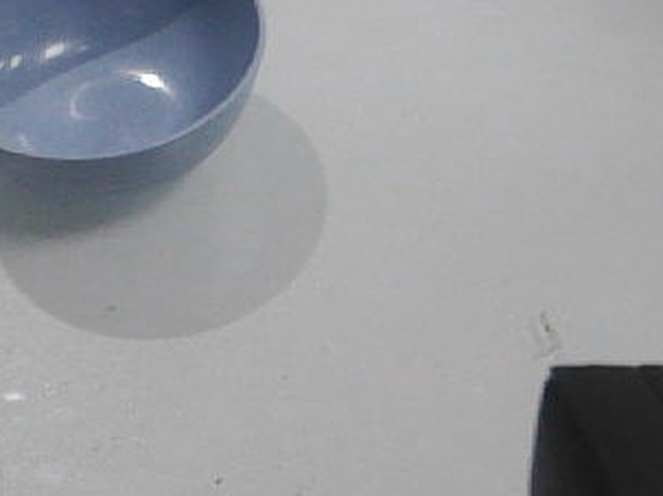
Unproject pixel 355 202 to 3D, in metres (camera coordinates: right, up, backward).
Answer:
(0.010, 0.019, -0.432)

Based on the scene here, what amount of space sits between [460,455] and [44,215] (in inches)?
7.33

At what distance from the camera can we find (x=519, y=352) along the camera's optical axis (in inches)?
15.49

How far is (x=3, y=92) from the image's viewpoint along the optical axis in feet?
1.456

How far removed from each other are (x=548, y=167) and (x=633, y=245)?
4.8cm

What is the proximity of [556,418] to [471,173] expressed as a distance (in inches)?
13.45

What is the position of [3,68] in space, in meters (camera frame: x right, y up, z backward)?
(-0.139, 0.076, -0.445)

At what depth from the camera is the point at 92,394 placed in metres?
0.378

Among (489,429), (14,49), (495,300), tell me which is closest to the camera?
(489,429)

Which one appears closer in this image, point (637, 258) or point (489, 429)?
point (489, 429)

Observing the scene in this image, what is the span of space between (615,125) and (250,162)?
15.7 cm

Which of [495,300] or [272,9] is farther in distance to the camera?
[272,9]

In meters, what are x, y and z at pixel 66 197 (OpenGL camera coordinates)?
(-0.107, 0.020, -0.429)

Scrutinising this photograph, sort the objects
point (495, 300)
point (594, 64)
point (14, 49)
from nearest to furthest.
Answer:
1. point (495, 300)
2. point (14, 49)
3. point (594, 64)

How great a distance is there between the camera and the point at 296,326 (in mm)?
397

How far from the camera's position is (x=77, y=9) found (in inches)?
18.09

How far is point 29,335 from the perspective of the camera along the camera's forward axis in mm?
391

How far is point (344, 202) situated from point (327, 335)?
0.063 metres

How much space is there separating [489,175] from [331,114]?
7.2 centimetres

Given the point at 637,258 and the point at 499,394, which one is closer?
the point at 499,394

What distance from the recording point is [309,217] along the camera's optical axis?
16.83 inches

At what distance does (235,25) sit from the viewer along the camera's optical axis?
1.422 ft

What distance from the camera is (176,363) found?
38.7cm
